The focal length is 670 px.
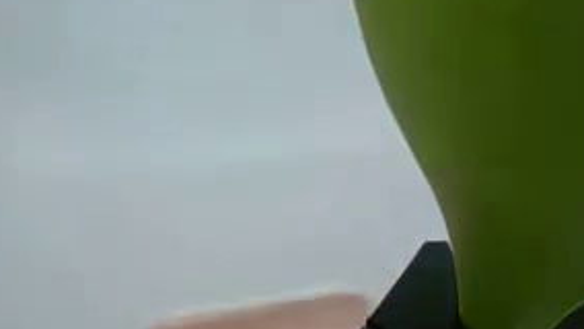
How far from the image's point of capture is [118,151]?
19.7 centimetres

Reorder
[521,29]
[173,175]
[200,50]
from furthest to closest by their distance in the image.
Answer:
[173,175]
[200,50]
[521,29]

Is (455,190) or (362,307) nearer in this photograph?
(455,190)

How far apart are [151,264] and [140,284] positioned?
12 mm

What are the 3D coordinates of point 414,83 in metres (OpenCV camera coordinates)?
(0.013, -0.009, 0.071)

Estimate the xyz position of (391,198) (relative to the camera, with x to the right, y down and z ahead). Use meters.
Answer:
(0.036, 0.012, 0.235)

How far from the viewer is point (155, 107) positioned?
0.619 ft

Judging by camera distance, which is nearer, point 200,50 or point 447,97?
point 447,97

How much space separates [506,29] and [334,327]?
241 millimetres

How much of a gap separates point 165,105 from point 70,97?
0.023 m

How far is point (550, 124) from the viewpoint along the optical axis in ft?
0.211

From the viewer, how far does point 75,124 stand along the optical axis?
187 millimetres

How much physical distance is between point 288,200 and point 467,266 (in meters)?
0.152

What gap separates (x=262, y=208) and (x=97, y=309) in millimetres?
70

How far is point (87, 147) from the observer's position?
0.193 m

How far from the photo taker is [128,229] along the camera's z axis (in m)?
0.221

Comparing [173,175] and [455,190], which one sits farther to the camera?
[173,175]

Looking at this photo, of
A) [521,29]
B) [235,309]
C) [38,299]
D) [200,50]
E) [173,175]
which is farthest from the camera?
[235,309]

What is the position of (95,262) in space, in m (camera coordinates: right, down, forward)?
(-0.061, 0.031, 0.229)

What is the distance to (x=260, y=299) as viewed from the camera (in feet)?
0.862

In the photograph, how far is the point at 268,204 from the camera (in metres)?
0.225

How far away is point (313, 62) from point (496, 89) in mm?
124

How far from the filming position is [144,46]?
0.572 ft
